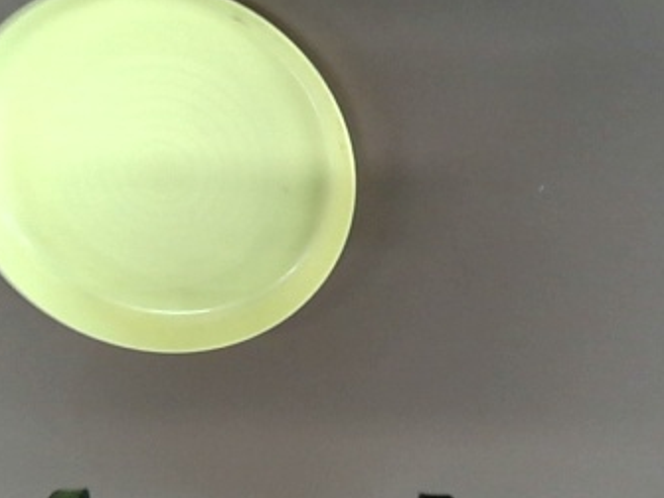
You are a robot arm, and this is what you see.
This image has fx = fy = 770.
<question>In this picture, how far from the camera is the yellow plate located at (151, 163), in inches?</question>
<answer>14in</answer>
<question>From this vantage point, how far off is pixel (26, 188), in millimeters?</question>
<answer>367mm</answer>
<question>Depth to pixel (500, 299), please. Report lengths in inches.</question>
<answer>16in</answer>
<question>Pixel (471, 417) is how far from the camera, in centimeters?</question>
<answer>43cm</answer>
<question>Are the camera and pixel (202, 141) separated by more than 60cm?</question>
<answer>No</answer>
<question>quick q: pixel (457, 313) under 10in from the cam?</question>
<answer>No</answer>
